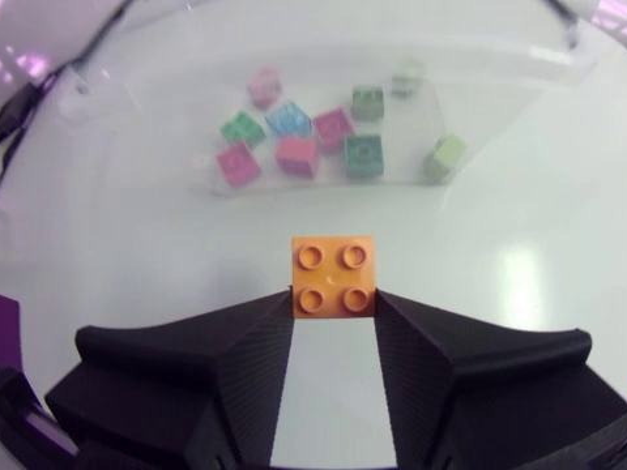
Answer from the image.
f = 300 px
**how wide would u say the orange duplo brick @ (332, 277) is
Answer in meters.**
It measures about 0.029m.

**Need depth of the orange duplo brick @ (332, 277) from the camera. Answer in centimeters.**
Roughly 10.3cm from the viewpoint.

